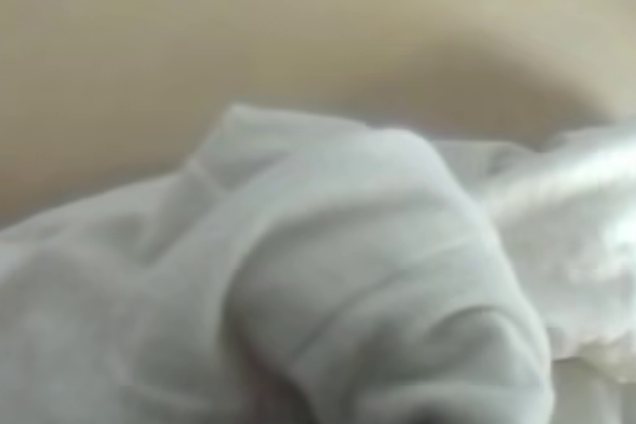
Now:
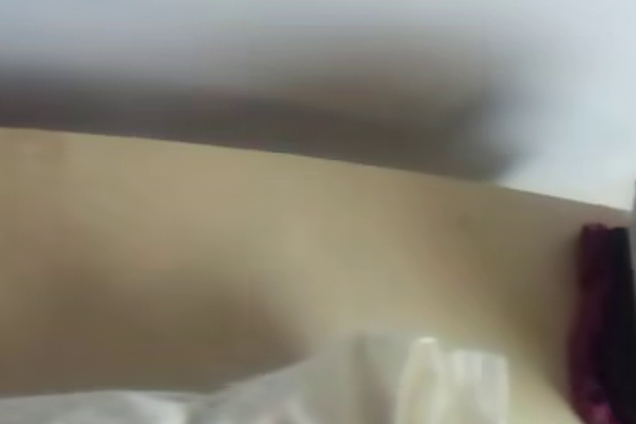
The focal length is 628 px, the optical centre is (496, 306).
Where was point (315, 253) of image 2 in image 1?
[590, 22]
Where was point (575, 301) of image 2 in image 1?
out of view
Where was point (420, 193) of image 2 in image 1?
out of view
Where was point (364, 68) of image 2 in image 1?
out of view
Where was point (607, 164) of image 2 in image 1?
out of view
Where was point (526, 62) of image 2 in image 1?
out of view
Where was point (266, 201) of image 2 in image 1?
out of view
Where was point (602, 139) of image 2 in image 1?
out of view
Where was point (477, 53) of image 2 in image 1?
out of view
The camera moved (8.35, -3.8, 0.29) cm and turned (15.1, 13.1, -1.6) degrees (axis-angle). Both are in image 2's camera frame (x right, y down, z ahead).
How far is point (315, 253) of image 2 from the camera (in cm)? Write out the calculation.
In image 1: (590, 22)
Lens distortion: too large to triangulate
Estimated depth ≈ 35.8 cm
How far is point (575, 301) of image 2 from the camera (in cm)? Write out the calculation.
In image 1: out of view, so can't triangulate
Estimated depth ≈ 52.3 cm
